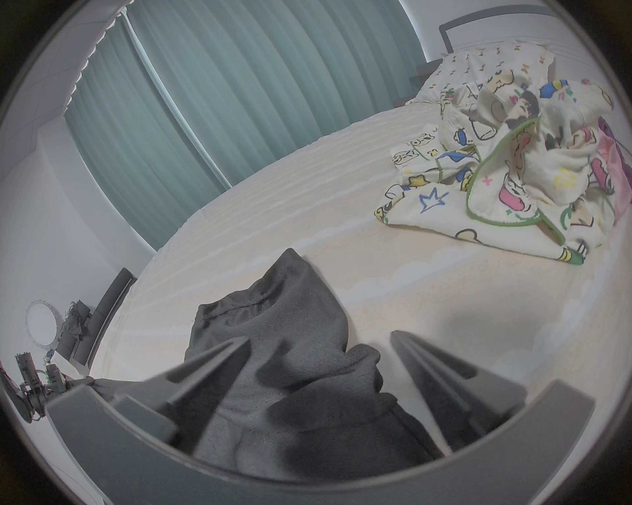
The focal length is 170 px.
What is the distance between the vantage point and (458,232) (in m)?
0.096

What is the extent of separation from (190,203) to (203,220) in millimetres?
1085

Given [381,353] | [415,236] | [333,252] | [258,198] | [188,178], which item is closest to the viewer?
[381,353]

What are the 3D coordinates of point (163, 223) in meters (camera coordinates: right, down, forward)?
(-1.689, -0.328, 1.486)

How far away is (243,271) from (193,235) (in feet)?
1.603

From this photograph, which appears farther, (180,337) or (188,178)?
(188,178)

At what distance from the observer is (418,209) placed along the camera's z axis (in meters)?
0.115

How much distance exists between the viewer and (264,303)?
0.423 feet

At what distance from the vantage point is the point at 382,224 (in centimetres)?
14.7

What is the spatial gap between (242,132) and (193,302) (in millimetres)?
1295

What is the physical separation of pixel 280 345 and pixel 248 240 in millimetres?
194

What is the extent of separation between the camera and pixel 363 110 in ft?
3.129

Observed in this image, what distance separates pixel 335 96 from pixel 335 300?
1339 mm

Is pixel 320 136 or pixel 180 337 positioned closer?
pixel 180 337

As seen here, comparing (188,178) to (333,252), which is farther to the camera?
(188,178)

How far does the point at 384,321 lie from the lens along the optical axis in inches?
3.56

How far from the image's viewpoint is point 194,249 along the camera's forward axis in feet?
1.278

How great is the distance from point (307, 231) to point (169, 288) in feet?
1.127

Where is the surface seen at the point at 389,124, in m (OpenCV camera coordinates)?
(0.246, -0.424, 0.455)

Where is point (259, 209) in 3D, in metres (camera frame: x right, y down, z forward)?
(-0.120, -0.092, 0.347)

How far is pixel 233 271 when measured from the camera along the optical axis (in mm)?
208

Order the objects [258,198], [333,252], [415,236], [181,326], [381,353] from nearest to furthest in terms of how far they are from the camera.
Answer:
[381,353] < [415,236] < [333,252] < [181,326] < [258,198]

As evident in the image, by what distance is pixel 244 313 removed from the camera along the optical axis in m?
0.130
